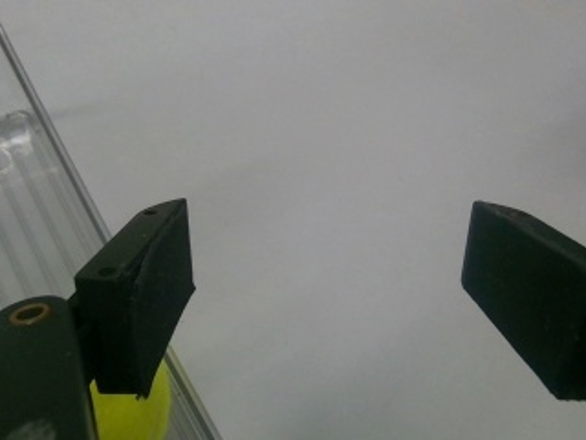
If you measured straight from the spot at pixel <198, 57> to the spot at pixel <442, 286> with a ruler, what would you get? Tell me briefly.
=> About 8.5 in apart.
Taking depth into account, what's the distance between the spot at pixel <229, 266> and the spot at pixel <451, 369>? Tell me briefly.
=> ~5.3 in
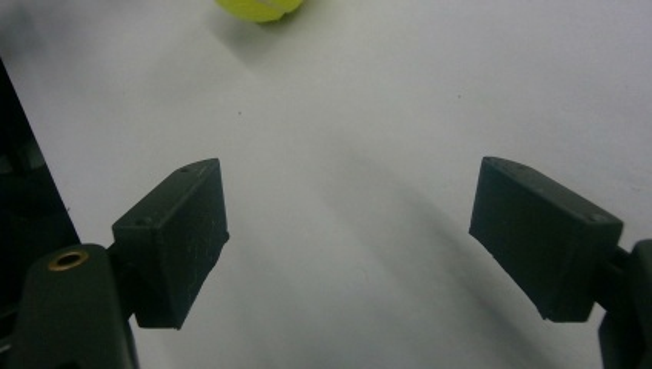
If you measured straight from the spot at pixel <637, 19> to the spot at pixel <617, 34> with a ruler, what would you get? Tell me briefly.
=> About 0.4 in apart.
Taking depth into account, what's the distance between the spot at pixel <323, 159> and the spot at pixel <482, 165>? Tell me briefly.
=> ~3.0 in
